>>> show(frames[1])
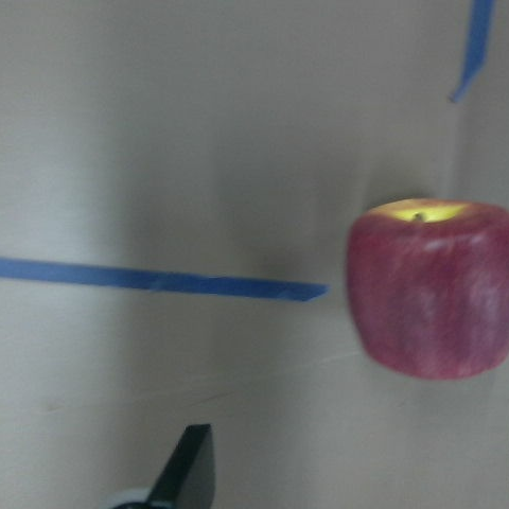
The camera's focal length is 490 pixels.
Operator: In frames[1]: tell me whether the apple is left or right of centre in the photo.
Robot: right
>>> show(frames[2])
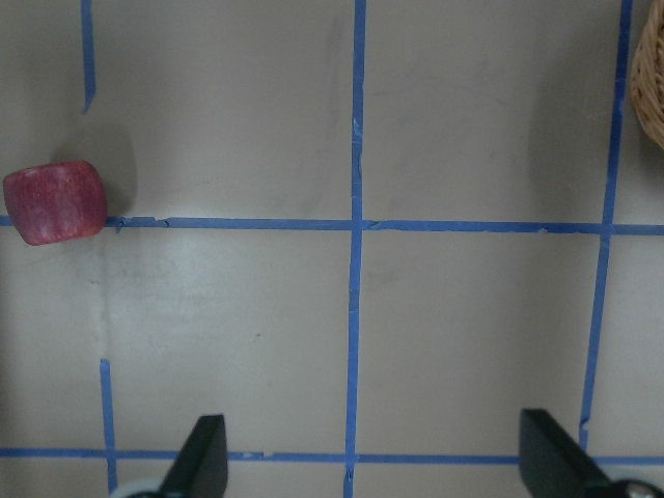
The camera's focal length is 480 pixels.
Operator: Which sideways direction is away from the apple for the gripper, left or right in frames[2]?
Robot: right
